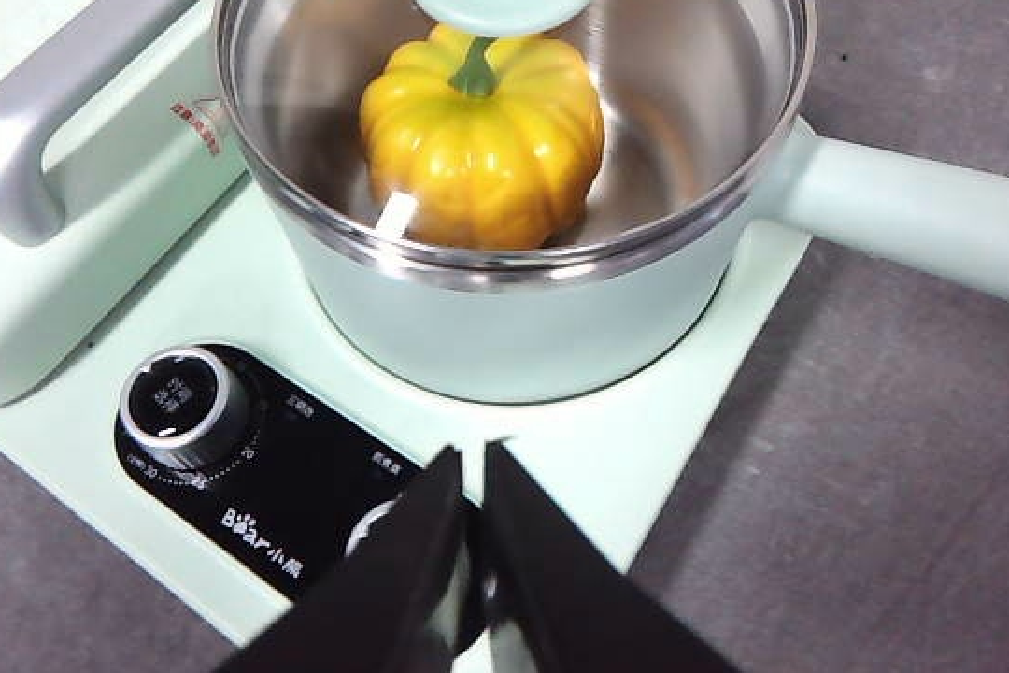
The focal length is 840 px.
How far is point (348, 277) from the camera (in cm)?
21.8
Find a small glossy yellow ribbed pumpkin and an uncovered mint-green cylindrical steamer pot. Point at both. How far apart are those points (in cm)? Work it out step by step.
Small glossy yellow ribbed pumpkin: at (484, 128), depth ≈ 25.8 cm
Uncovered mint-green cylindrical steamer pot: at (692, 34), depth ≈ 26.2 cm
Offset in the image plane ≈ 7.1 cm
Depth offset = 26.2 - 25.8 = 0.4 cm
Distance = sqrt(offset in the image plane^2 + depth offset^2) = sqrt(7.1^2 + 0.4^2) = 7.1 cm
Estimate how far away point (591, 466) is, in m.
0.26
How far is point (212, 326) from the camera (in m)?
0.29
